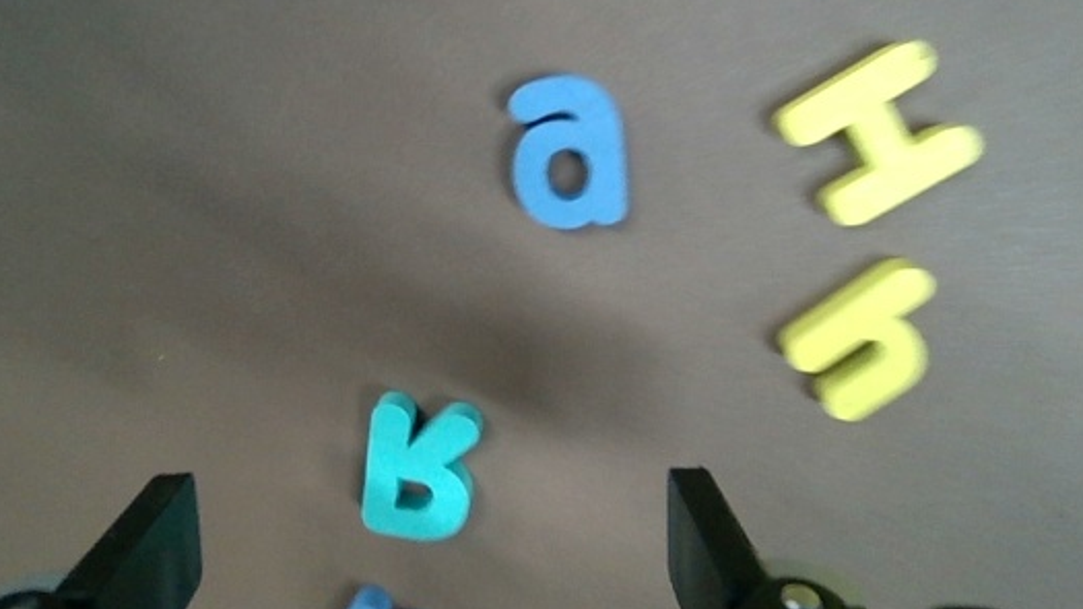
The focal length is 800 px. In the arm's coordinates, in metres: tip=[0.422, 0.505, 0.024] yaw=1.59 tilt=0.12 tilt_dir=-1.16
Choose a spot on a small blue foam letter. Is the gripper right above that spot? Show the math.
Small blue foam letter: pixel (568, 114)
Going straight down, the gripper lands at: (451, 428)
Offset right in the image ≈ 0.027 m
Offset up in the image ≈ 0.073 m
Image right, in the arm's axes = (cos(yaw), sin(yaw)) = (cos(1.59), sin(1.59)) = (-0.019, 1.000)
Image up, in the arm's axes = (-sin(yaw), cos(yaw)) = (-1.000, -0.019)
Move = offset right × image right + offset up × image up = 0.027 × (-0.019, 1.000) + 0.073 × (-1.000, -0.019) = (-0.074, 0.026) m
New position = tip + move = (0.422, 0.505) + (-0.074, 0.026) = (0.348, 0.531) m
Distance to move = √((-0.074)² + 0.026²) = 0.078 m
Lined up (within 0.02 m)? 0.078 ≥ 0.02, so no
